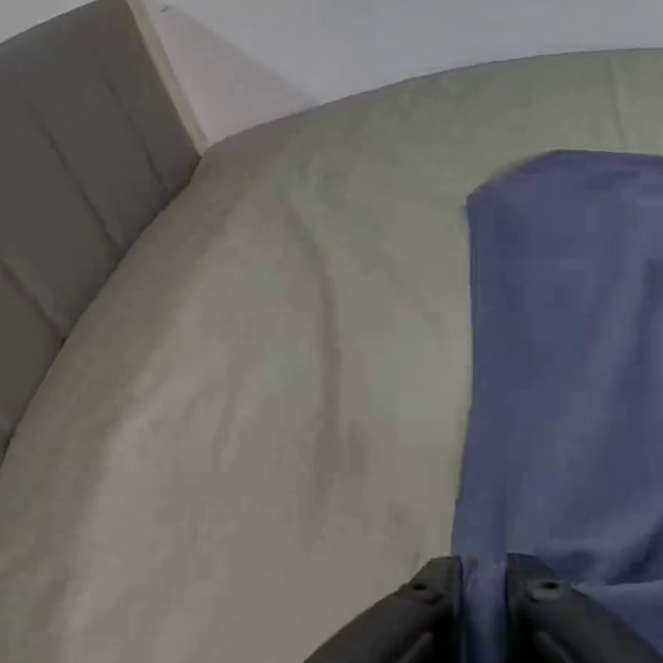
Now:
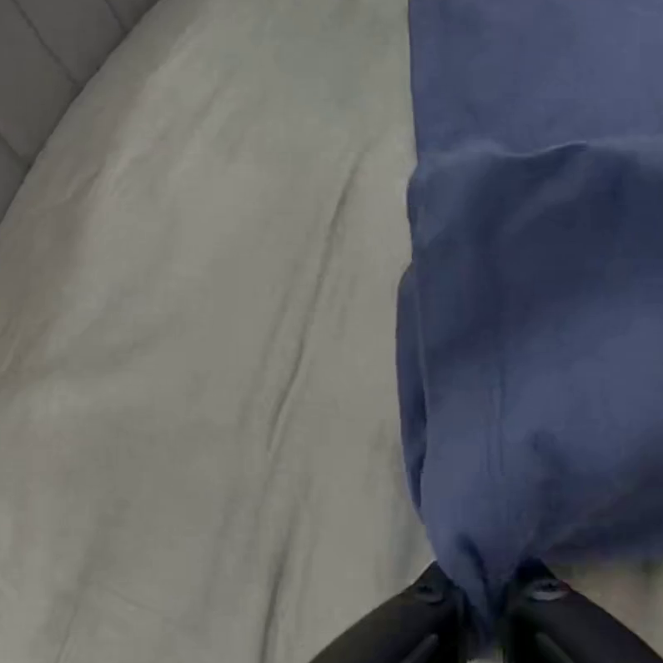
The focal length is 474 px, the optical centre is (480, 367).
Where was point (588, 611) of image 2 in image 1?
on the gripper
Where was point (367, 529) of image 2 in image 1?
out of view
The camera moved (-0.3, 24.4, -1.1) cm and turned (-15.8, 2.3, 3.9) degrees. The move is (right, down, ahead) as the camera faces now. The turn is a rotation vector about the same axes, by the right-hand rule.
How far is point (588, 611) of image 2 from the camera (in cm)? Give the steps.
Same point in image 1: it moves with the camera, so can't triangulate
Depth ≈ 8.0 cm
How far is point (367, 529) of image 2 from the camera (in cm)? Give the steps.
Same point in image 1: out of view, so can't triangulate
Depth ≈ 12.5 cm
